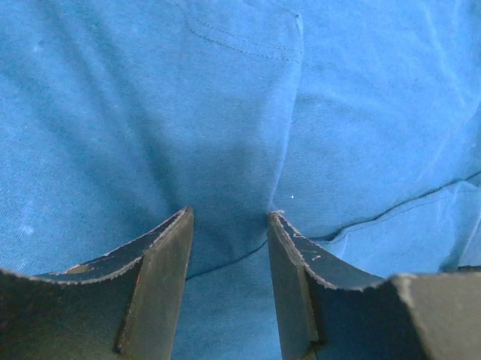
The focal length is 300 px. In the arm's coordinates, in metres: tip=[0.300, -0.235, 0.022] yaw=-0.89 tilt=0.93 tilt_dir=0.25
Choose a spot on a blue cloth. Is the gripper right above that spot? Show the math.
Blue cloth: at (329, 114)
Going straight down, the gripper lands at: (221, 214)
Error right in the image ≈ 0.069 m
Error up in the image ≈ 0.058 m
Image right, in the arm's axes = (cos(yaw), sin(yaw)) = (cos(-0.89), sin(-0.89)) = (0.629, -0.777)
Image up, in the arm's axes = (-sin(yaw), cos(yaw)) = (0.777, 0.629)
Move = error right × image right + error up × image up = 0.069 × (0.629, -0.777) + 0.058 × (0.777, 0.629) = (0.088, -0.017) m
New position = tip + move = (0.300, -0.235) + (0.088, -0.017) = (0.388, -0.252) m
Length of the move = √(0.088² + (-0.017)²) = 0.090 m
Lined up (within 0.02 m)? 0.090 ≥ 0.02, so no
